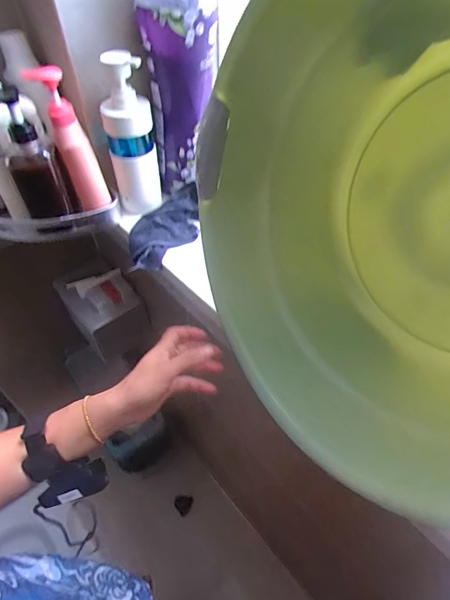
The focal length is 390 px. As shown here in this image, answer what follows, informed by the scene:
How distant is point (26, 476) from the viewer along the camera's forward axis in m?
0.40

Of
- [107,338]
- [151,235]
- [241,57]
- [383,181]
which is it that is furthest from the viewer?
[107,338]

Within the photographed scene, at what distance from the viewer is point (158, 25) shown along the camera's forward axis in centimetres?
51.7

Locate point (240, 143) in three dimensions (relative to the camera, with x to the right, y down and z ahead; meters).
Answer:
(0.018, -0.180, 0.447)

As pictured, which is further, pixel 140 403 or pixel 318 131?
pixel 318 131

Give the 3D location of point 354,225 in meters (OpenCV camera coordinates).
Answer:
(0.175, -0.100, 0.524)

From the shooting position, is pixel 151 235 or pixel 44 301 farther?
pixel 44 301

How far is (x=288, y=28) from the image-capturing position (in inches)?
13.35

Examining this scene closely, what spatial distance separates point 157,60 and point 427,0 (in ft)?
1.15

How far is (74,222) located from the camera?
0.62 meters

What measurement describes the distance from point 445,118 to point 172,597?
172.7 centimetres

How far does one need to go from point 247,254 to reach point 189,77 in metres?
0.28

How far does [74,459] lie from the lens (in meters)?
0.41

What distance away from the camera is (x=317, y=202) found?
0.56 metres

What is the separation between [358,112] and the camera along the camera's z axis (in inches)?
17.64

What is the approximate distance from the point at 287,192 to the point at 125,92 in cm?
27.1

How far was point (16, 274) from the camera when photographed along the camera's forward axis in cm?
81.1

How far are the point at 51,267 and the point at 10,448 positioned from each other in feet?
1.70

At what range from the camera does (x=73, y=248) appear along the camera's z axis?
800mm

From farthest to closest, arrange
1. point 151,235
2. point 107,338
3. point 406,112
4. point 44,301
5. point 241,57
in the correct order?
point 107,338 > point 44,301 > point 151,235 > point 406,112 > point 241,57

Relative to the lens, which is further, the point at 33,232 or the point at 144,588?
the point at 33,232

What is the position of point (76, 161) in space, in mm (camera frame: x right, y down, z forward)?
(-230, -215, 602)

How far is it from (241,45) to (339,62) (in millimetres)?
104
